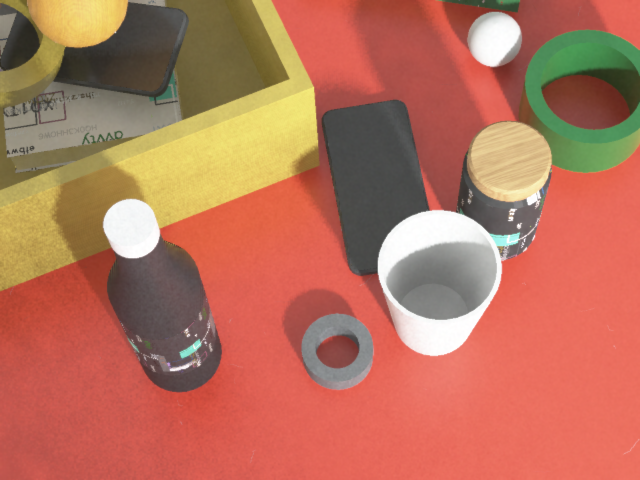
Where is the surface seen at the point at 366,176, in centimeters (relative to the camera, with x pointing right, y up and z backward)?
(3.6, 4.9, -101.6)

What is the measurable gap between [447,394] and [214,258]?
0.204m

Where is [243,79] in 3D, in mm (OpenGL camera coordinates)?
(-62, 129, -1060)

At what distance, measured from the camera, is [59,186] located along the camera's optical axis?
2.945 feet

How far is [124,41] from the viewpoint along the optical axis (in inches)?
39.50

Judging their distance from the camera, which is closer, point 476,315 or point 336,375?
point 476,315

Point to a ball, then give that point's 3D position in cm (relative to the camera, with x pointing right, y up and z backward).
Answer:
(494, 39), at (13.6, 15.6, -102.5)

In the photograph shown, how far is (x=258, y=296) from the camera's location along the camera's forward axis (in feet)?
3.239

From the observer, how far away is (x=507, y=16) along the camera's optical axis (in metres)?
1.035

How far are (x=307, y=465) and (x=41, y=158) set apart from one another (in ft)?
1.039

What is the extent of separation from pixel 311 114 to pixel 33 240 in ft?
0.721

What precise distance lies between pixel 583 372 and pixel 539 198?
5.48 inches

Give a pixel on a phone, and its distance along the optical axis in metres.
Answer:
(372, 176), 1.015 metres

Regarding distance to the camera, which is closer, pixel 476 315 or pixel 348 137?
pixel 476 315

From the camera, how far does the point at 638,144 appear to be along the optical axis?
3.354 ft

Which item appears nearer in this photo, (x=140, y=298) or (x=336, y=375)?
(x=140, y=298)

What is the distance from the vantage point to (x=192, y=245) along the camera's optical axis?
100.6 centimetres

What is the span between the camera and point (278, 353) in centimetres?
96.8

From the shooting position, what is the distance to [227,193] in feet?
3.307
